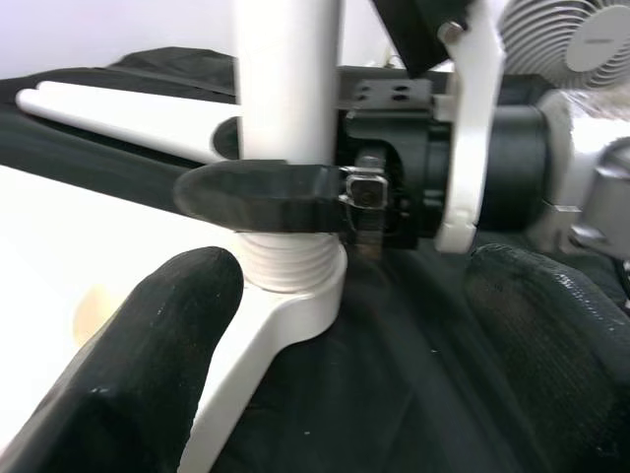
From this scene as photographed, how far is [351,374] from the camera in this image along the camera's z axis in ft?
0.63

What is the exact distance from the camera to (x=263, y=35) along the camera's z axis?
141mm

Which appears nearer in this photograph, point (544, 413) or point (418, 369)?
point (544, 413)

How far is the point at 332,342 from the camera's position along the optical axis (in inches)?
8.12

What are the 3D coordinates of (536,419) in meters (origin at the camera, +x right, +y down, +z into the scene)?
(0.037, 0.032, 0.068)

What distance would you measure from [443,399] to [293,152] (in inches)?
5.00

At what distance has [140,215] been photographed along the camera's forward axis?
0.25m

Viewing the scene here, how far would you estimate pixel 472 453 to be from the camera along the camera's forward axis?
162 millimetres

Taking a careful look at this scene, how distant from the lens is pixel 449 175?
0.439 feet

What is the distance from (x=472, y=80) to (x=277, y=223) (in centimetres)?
7.9

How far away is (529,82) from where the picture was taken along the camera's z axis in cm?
48.3

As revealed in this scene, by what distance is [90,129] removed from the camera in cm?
37.7

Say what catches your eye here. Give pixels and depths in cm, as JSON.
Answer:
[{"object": "fan", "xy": [571, 40], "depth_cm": 47.2}]

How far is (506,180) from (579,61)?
45.8 cm

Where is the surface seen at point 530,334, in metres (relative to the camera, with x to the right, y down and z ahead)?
(0.040, 0.019, 0.077)

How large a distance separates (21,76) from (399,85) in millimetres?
500

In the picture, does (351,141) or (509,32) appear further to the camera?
(509,32)

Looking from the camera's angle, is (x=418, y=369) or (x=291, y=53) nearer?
(x=291, y=53)
